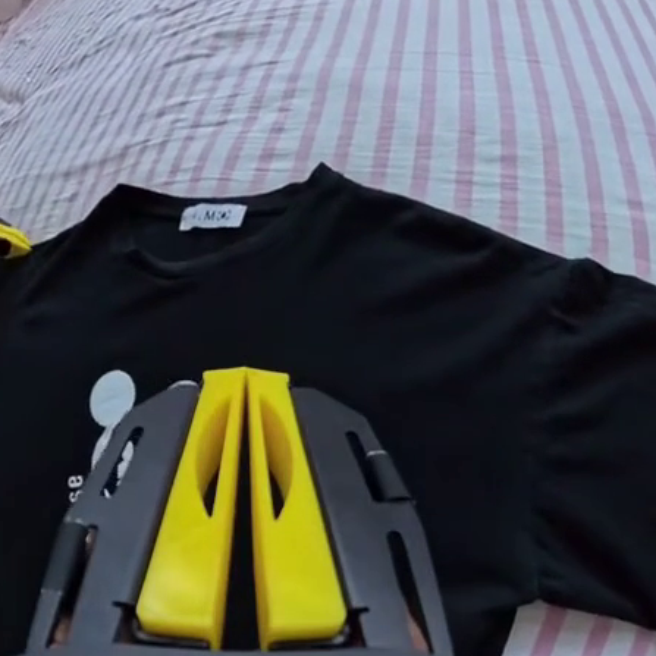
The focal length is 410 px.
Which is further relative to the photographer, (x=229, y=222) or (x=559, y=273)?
(x=229, y=222)

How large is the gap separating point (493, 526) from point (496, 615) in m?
0.05

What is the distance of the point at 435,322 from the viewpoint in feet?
0.90

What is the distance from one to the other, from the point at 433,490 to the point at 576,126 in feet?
1.06

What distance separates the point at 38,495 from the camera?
283mm

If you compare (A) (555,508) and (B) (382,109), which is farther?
(B) (382,109)

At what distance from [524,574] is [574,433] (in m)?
0.09

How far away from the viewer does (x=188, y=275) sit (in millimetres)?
330

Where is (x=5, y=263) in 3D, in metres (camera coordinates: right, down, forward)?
(-0.417, -0.099, 0.430)

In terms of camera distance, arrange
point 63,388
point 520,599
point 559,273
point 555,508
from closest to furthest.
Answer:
1. point 520,599
2. point 555,508
3. point 559,273
4. point 63,388

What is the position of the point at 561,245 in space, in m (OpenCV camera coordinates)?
(0.172, -0.062, 0.281)

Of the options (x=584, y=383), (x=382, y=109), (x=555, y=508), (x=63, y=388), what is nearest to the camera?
(x=555, y=508)

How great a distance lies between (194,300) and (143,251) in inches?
3.26

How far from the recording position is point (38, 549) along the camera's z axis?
26.3cm

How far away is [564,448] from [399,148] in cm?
26.0

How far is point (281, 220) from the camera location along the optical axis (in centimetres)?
33.1

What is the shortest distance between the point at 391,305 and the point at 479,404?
8.8 cm

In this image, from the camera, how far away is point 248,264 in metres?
0.32

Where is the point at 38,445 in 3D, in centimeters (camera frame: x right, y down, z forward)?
(-26.2, 10.4, 30.3)

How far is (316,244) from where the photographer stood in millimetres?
315

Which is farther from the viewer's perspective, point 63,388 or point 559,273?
point 63,388

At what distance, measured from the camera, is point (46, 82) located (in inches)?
24.55

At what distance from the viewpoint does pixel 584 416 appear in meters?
0.23
